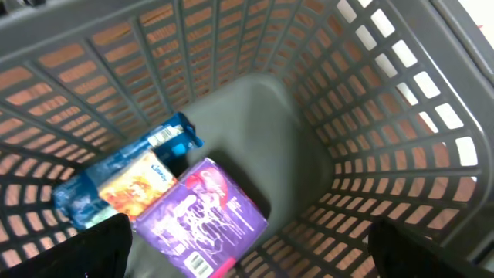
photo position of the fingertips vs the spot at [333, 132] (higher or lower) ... lower
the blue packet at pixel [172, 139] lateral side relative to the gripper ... left
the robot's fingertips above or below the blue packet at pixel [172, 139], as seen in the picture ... below
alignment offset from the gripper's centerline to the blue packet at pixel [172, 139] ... 0.11 m to the left, 0.08 m down
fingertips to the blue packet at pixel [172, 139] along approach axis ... 0.24 m
